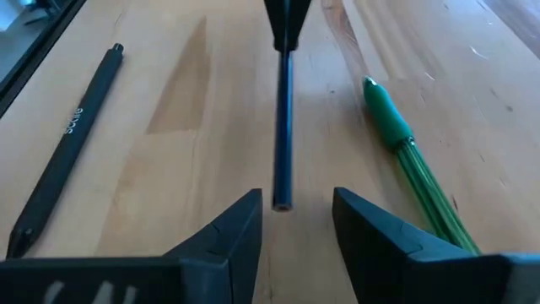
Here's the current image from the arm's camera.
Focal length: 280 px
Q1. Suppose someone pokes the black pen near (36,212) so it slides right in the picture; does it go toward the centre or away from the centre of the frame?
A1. toward the centre

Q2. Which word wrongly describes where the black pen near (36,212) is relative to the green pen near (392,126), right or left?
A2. right

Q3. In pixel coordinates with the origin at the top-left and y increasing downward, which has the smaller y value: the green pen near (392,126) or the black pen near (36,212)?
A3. the green pen

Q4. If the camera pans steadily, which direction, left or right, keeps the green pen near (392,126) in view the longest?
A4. right

